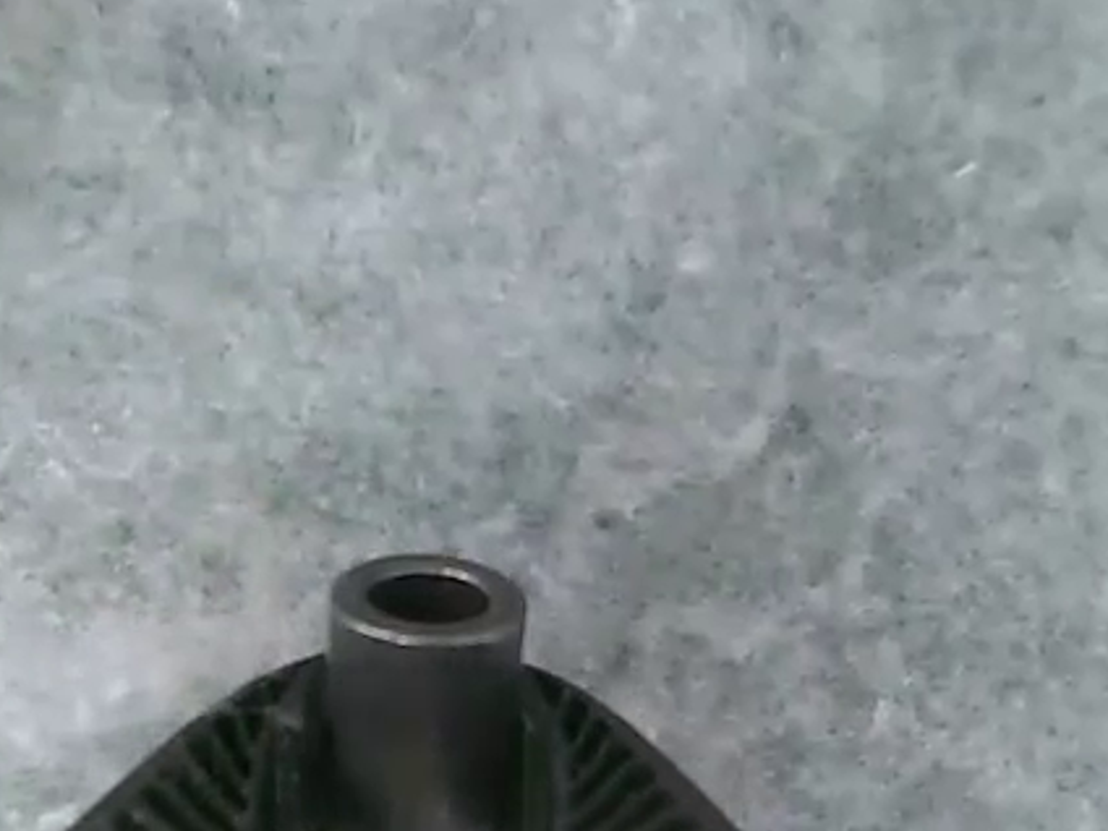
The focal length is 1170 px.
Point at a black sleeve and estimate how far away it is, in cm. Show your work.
Position in the image: (422, 782)
Opposite edges: (332, 751), (520, 754)
Size in pixels = √((520 − 332)² + (754 − 751)²) = 188 px
Real size ≈ 1.9 cm
Depth = focal length × real size / size in pixels = 1170 × 1.9 / 188 = 11.8 cm
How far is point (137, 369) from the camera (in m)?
0.145
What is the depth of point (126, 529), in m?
0.146
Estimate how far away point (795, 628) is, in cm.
15.1
